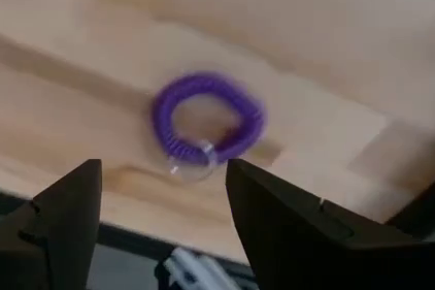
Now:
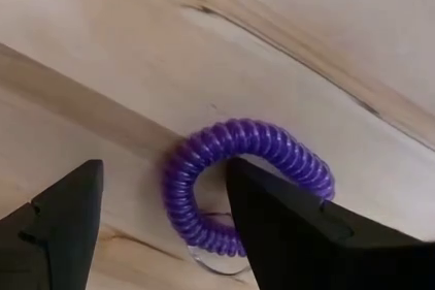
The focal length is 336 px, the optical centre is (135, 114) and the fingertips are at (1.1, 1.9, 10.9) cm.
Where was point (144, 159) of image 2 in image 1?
[135, 110]
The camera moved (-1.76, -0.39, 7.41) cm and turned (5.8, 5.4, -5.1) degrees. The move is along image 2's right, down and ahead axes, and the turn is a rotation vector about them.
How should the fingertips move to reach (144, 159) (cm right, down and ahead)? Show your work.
In image 1: (135, 110)
Lens distortion: small
Without the rotation = (135, 110) rotated by (-5.8, -5.4, 5.1) degrees = (102, 143)
Shift in x = 102 - 144 = -42 px
Pixels from centre = 102 - 135 = -33 px
Depth = (focal length × move right - pixels from centre × move ahead) / shift = (336 × (-1.76) - (-33) × 7.41) / (-42) = (-591.36 - (-244.53)) / (-42) = -346.83 / (-42) = 8.3 cm
Right of the camera = (x - centre x) × depth / focal length = (144 - 135) × 8.3 / 336 = 0.2 cm
Down from the camera = (y - centre y) × depth / focal length = (159 - 114) × 8.3 / 336 = 1.1 cm
From the fingertips = (right, down, depth) - fingertips = (0.2, 1.1, 8.3) - (1.1, 1.9, 10.9) = (-0.9, -0.8, -2.6) cm
Between the fingers? maybe
